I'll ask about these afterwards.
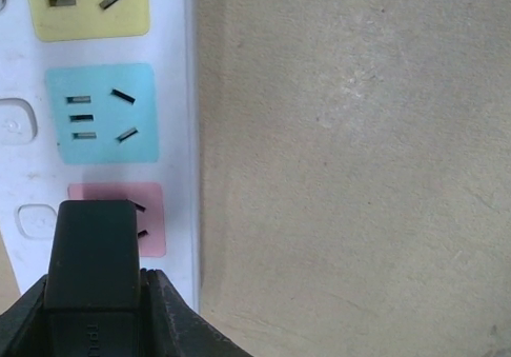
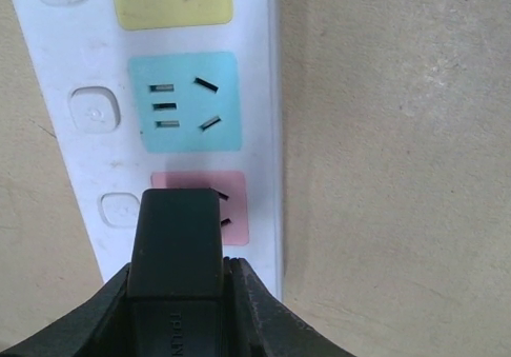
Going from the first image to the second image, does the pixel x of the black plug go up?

yes

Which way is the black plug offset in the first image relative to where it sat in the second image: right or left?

left

